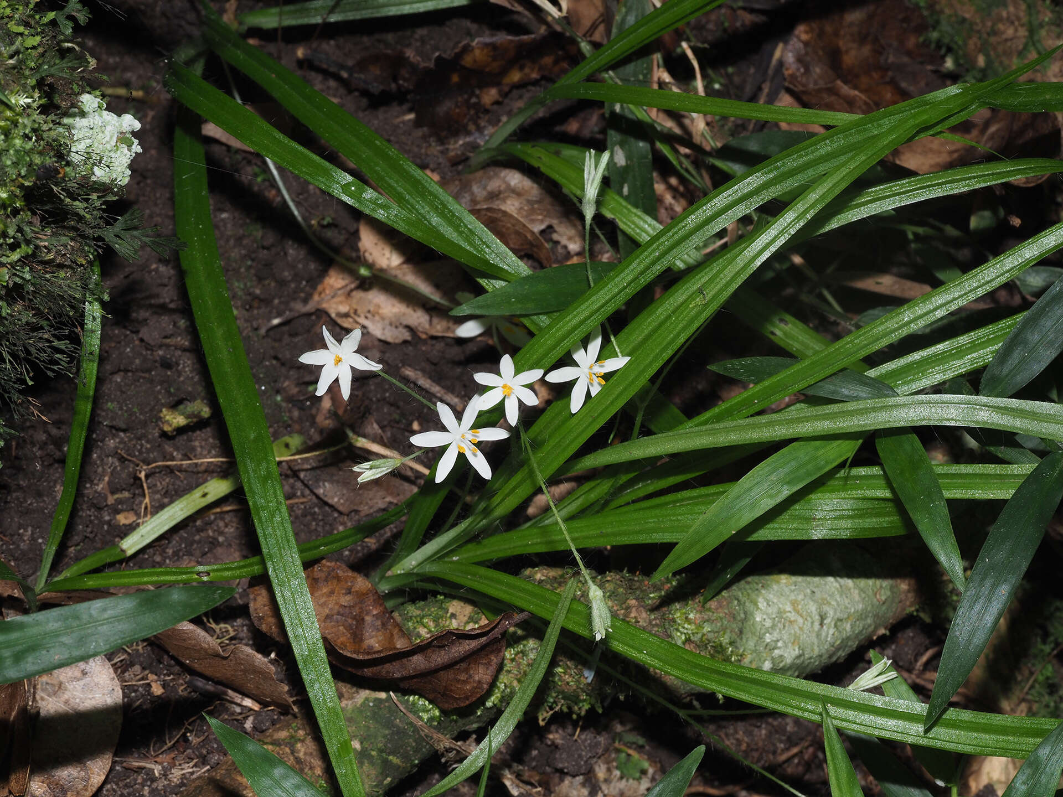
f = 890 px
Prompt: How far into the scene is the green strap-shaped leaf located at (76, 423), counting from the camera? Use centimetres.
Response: 20.3cm.

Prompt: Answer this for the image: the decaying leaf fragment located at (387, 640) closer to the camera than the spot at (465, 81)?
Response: Yes.

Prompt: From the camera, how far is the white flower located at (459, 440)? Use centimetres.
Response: 18.2cm.

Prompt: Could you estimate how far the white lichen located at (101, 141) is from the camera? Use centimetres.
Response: 19.1cm.

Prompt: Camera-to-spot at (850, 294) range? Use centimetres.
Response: 25.9cm.

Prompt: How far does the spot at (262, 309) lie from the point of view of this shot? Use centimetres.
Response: 24.5cm.

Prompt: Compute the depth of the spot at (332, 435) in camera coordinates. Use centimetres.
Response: 23.8cm.

